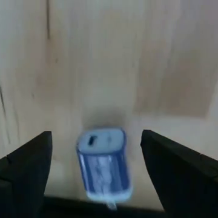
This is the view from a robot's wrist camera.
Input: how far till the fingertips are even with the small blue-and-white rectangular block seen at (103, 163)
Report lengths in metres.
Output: Approximately 0.012 metres.
